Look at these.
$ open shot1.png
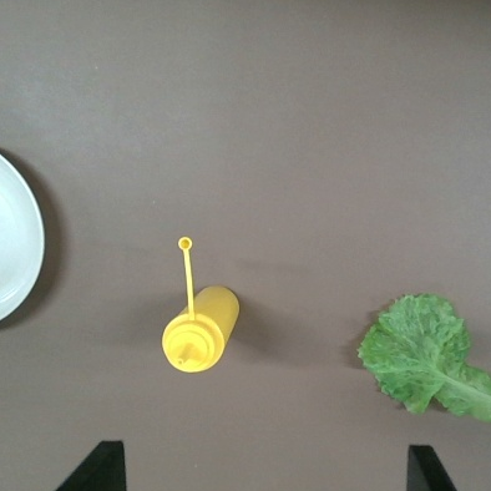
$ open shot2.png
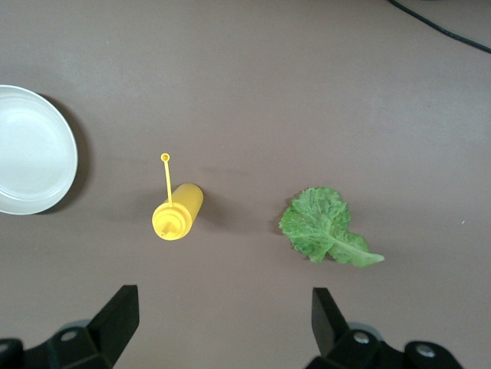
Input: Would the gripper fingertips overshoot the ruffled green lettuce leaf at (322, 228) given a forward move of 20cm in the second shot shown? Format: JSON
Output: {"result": false}
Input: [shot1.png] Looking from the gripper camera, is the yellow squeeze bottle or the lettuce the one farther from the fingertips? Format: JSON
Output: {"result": "lettuce"}
